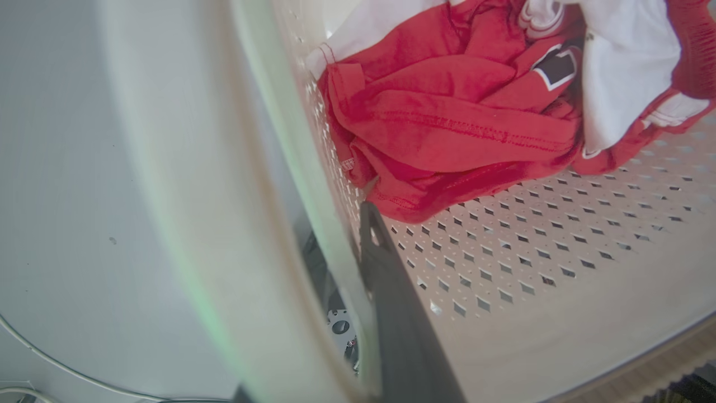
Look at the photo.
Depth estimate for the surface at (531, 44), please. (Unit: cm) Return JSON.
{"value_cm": 16.4}
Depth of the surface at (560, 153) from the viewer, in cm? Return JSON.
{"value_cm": 16.5}
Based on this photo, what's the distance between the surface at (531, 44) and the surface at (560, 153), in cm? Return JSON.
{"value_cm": 6.9}
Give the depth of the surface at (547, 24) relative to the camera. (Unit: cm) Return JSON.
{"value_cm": 15.3}
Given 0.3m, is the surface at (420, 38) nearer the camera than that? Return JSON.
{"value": true}
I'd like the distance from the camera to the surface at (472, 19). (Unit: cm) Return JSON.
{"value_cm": 18.1}
